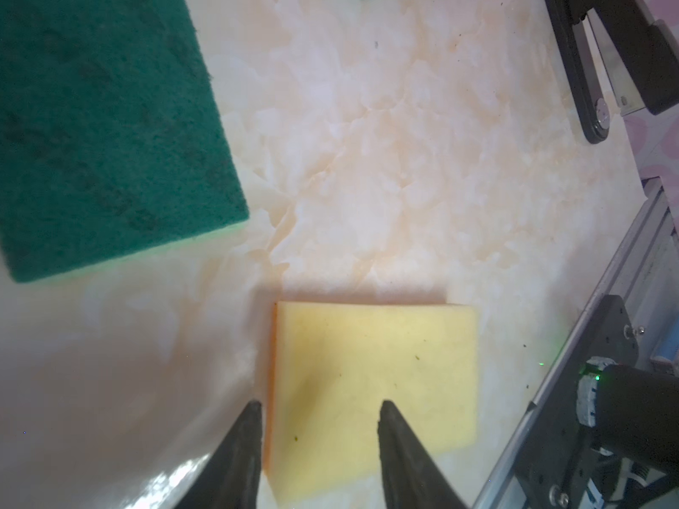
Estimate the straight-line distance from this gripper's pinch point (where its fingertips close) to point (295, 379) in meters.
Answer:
0.023

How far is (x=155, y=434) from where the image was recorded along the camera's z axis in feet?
0.335

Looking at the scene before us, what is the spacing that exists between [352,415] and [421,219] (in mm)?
110

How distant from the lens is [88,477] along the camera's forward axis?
0.299 feet

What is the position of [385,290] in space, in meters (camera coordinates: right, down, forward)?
(0.025, 0.019, 0.162)

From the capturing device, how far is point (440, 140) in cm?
19.2

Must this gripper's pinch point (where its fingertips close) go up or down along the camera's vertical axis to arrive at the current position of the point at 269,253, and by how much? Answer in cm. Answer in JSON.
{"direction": "up", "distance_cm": 5.1}

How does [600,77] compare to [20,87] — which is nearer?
[20,87]

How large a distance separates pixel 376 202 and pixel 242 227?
76 millimetres

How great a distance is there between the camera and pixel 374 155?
0.534 ft

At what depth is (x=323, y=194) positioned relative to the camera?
0.144m

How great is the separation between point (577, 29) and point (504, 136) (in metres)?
0.145

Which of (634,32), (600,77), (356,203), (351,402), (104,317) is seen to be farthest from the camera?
(600,77)

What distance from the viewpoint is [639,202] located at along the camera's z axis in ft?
1.182

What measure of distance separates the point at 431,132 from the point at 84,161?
179 mm

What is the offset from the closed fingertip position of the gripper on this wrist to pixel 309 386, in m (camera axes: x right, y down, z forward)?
(-0.005, 0.000, 0.023)

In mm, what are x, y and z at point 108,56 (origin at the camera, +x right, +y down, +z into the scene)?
(-73, -58, 84)

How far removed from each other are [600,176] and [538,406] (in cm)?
23.0

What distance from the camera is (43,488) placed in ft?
0.279

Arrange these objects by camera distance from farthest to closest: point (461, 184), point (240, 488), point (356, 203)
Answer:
1. point (461, 184)
2. point (356, 203)
3. point (240, 488)

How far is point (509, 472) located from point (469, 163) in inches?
7.99

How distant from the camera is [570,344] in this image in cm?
26.1

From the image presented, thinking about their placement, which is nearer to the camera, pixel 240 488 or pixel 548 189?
pixel 240 488

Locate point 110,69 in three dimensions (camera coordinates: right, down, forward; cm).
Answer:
(-7.2, -5.5, 8.4)

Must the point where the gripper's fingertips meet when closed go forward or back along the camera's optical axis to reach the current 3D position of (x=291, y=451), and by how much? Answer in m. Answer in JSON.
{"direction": "forward", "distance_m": 0.019}

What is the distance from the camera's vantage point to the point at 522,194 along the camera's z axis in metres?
0.237

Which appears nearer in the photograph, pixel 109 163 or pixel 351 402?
pixel 109 163
